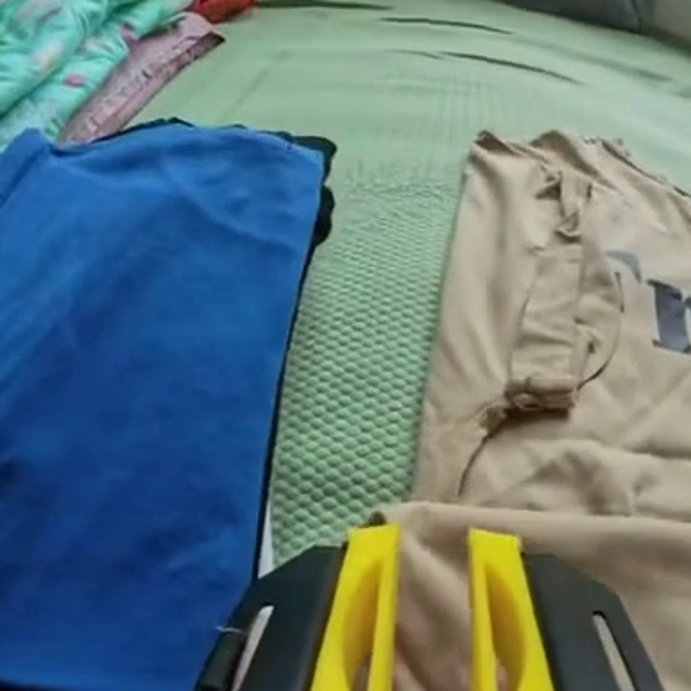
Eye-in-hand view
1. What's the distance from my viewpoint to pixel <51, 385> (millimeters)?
217 millimeters.
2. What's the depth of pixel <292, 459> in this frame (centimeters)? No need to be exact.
26 centimeters.
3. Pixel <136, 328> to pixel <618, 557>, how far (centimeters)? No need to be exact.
26 centimeters.
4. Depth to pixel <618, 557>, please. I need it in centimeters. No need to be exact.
21 centimeters.
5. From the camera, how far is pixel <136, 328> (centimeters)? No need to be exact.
23 centimeters.
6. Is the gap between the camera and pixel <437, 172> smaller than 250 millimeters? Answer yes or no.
No.
